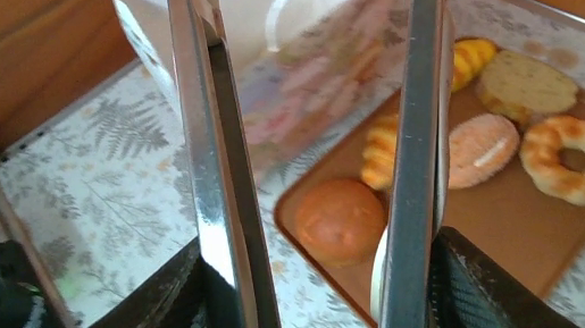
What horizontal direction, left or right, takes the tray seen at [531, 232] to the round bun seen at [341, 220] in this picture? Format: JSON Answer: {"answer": "left"}
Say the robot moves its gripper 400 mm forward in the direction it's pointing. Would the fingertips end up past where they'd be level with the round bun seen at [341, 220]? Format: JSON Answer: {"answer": true}
